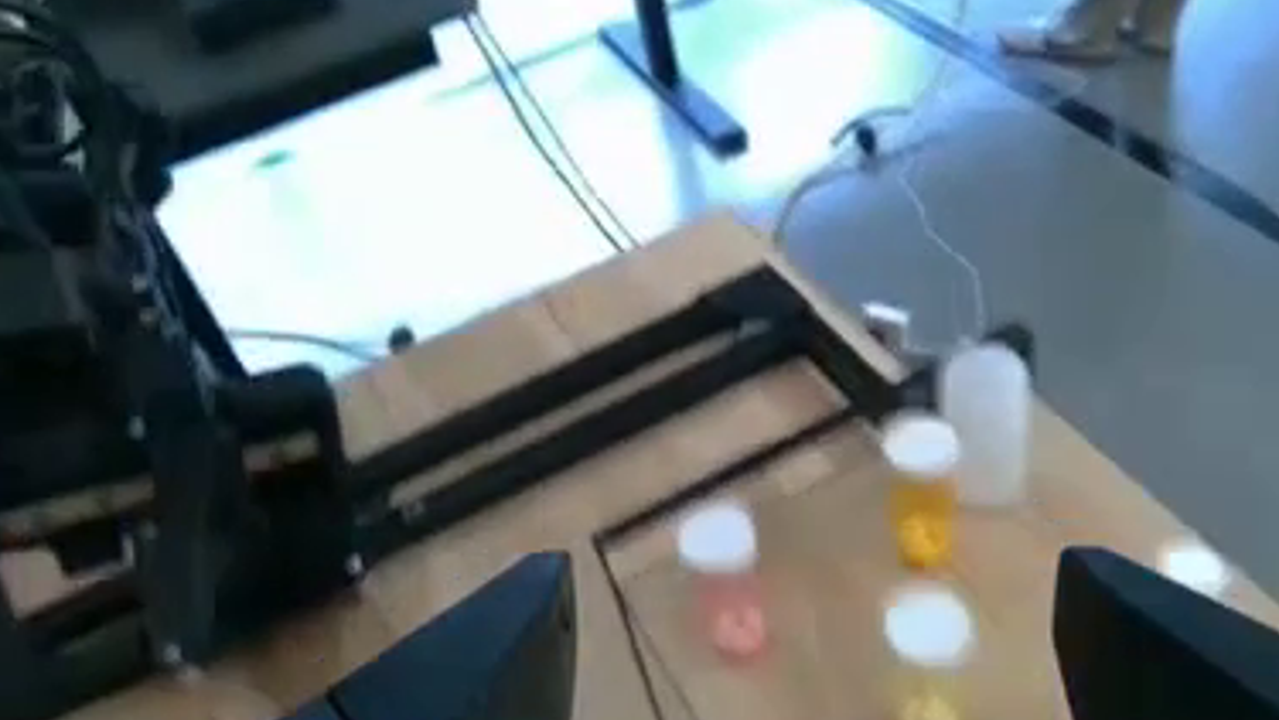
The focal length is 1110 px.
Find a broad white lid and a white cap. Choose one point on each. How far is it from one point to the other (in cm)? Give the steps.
Broad white lid: at (922, 438), depth ≈ 38.6 cm
White cap: at (929, 619), depth ≈ 33.4 cm
Offset in the image plane ≈ 5.4 cm
Depth offset = 38.6 - 33.4 = 5.2 cm
Total distance = sqrt(offset in the image plane^2 + depth offset^2) = sqrt(5.4^2 + 5.2^2) = 7.5 cm
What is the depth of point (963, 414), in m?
0.414
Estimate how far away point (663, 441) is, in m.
0.695
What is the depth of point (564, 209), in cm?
242.0
